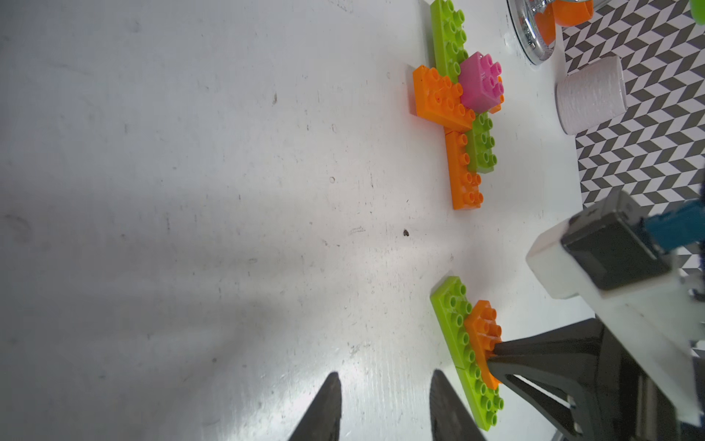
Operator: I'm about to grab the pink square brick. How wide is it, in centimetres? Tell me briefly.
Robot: About 3.4 centimetres.
